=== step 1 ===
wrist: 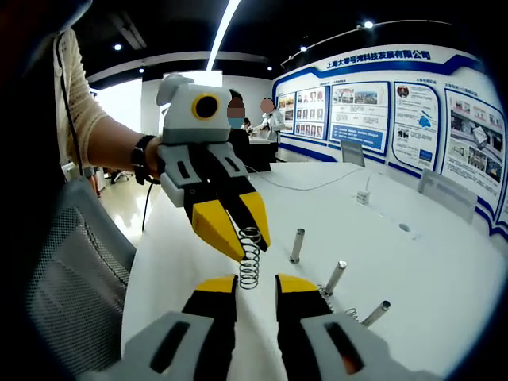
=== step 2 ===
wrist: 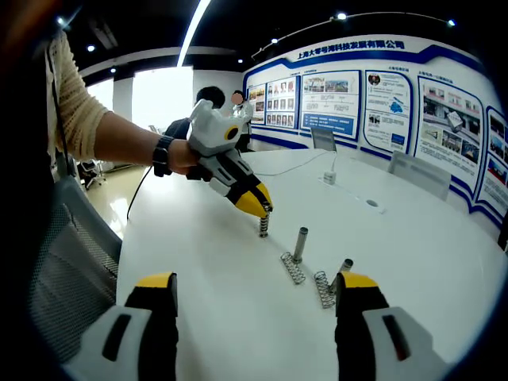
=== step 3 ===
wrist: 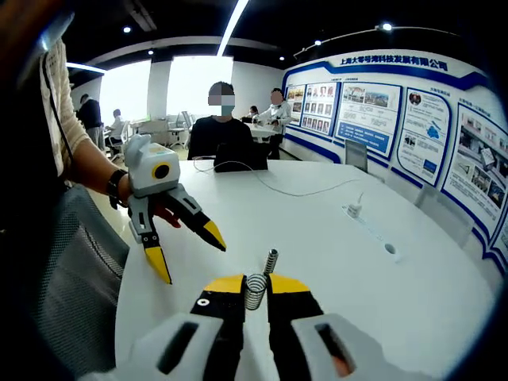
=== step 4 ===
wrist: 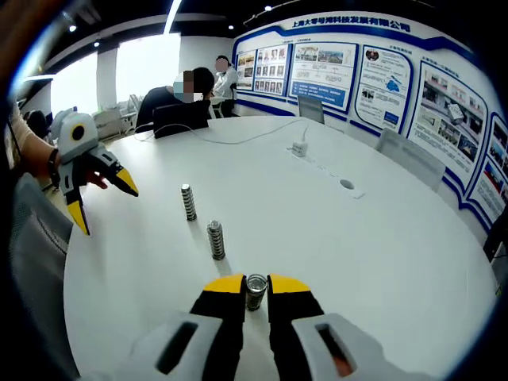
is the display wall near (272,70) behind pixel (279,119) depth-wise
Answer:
yes
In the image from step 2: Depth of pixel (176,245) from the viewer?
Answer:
9.6 inches or so.
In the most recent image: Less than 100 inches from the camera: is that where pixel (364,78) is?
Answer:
yes
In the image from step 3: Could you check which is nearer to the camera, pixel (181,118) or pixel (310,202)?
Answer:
Pixel (310,202) is in front.
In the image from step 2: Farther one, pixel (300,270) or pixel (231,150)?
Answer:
Pixel (231,150) is deeper.
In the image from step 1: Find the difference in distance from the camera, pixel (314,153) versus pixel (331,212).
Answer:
107.6 inches, approximately.
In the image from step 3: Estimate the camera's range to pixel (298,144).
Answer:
Looks like 145.4 inches.
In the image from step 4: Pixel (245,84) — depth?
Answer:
Estimated at 133.7 inches.
